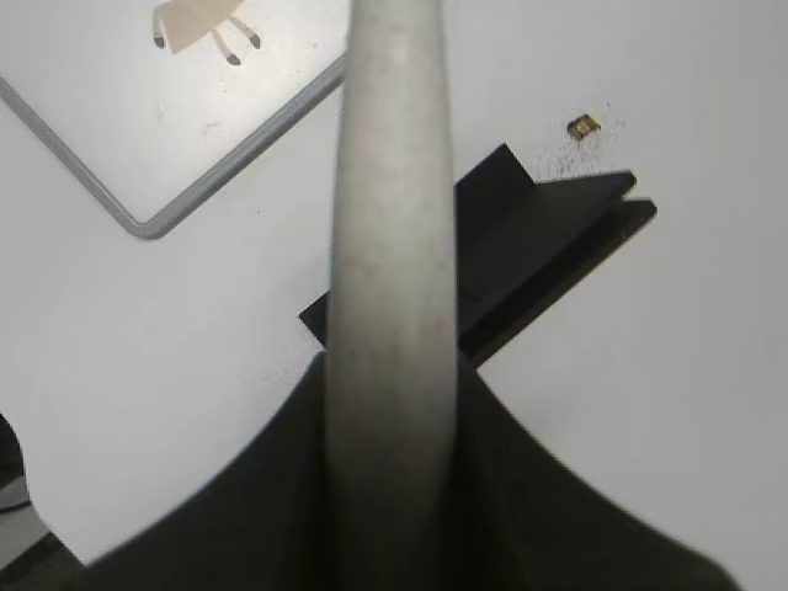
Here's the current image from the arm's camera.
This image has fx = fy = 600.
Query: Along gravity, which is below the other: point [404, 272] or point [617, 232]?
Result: point [617, 232]
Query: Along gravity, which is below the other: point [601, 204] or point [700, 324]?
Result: point [700, 324]
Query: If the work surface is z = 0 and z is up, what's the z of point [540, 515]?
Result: around 29.1 centimetres
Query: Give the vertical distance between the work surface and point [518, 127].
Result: around 0.0 centimetres
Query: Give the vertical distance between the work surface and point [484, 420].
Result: around 26.6 centimetres
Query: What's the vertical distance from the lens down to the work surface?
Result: around 35.2 centimetres
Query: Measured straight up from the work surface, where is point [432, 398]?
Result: around 26.7 centimetres
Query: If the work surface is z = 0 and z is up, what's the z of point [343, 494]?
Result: around 26.6 centimetres
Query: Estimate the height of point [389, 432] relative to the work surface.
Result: around 26.9 centimetres
